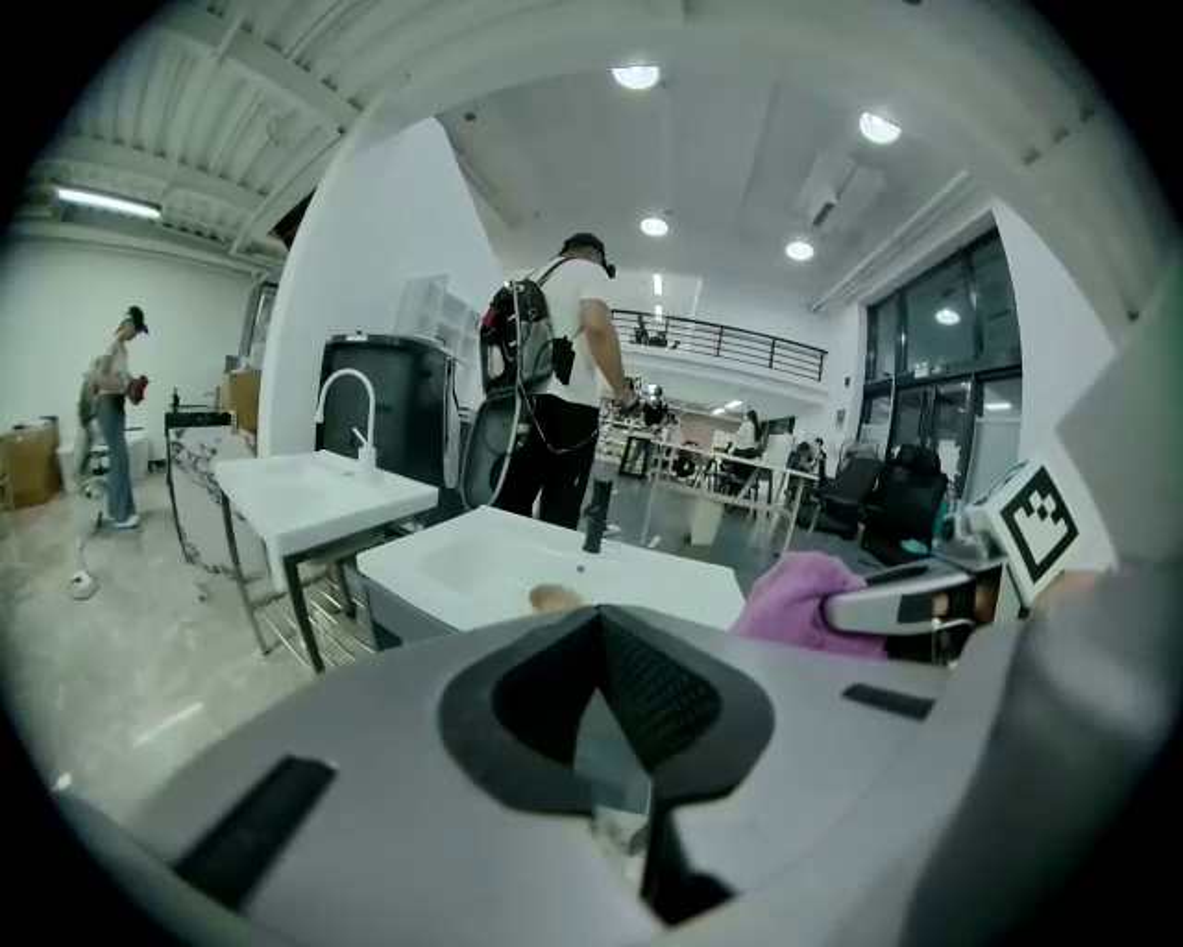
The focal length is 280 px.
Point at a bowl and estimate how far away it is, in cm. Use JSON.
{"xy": [549, 598], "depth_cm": 44.7}
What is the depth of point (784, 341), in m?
4.562
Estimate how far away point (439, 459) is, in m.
1.276
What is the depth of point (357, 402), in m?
0.933
